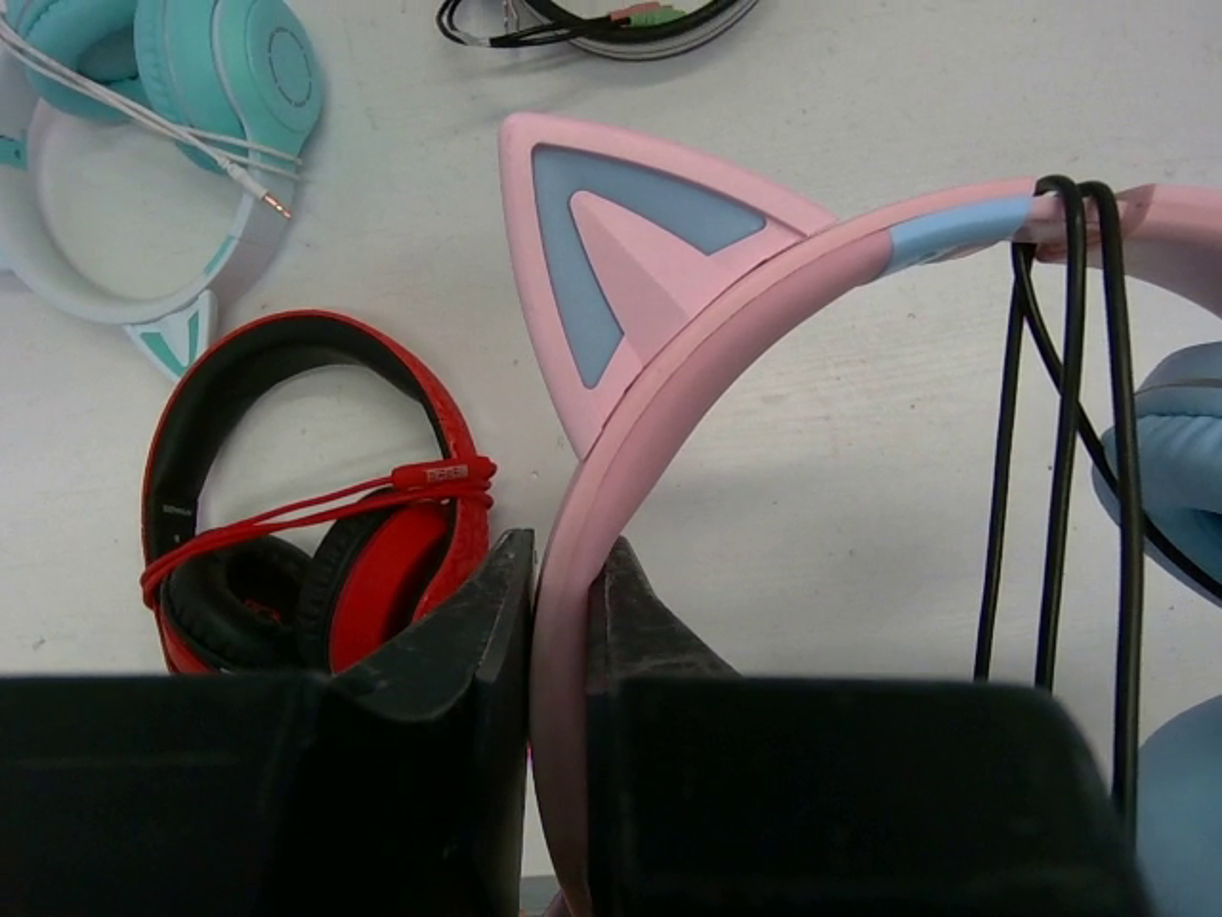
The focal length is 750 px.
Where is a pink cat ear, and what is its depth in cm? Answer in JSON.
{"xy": [634, 228], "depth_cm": 11.6}
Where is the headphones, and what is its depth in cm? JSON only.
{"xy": [239, 600], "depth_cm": 30.1}
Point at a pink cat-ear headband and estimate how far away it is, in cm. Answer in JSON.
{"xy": [663, 262], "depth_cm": 11.6}
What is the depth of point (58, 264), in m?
0.395
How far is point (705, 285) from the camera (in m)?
0.116
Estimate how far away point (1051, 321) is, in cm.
33.3
